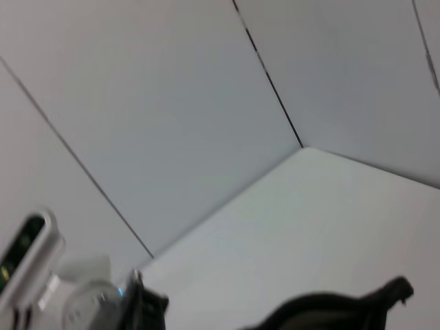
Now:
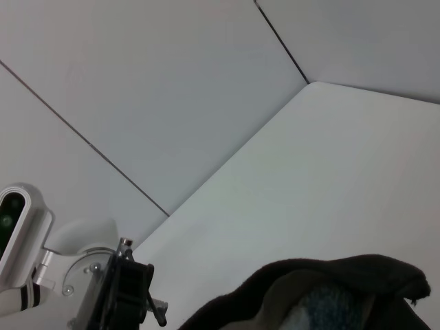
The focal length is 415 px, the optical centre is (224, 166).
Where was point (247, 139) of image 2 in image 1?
[240, 191]
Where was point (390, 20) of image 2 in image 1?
[385, 102]
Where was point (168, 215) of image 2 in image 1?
[152, 257]
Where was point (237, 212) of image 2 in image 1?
[224, 261]
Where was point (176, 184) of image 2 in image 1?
[165, 227]
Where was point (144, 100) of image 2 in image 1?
[148, 142]
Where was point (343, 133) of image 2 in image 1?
[332, 197]
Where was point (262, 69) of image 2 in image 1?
[261, 129]
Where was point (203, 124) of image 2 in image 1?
[200, 172]
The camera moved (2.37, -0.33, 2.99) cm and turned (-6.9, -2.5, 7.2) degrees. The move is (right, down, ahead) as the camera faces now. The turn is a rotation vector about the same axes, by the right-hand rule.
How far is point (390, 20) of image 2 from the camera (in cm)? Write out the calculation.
Same point in image 1: (385, 102)
Lens distortion: small
Corrected for the turn = (385, 102) rotated by (6.9, 2.5, -7.2) degrees = (398, 26)
Parallax in x = 398 - 390 = 8 px, too small to triangulate
Estimated depth ~ 53.5 cm
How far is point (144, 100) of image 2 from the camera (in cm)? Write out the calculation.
Same point in image 1: (148, 142)
Lens distortion: small
Corrected for the turn = (148, 142) rotated by (6.9, 2.5, -7.2) degrees = (160, 100)
Parallax in x = 160 - 144 = 16 px
Pixels from centre = 160 - 224 = -64 px
Depth = (focal length * move right - pixels from centre * move ahead) / parallax = (415 * 2.37 - (-64) * 2.99) / 16 = (983.55 - (-191.36)) / 16 = 1174.91 / 16 = 73.4 cm
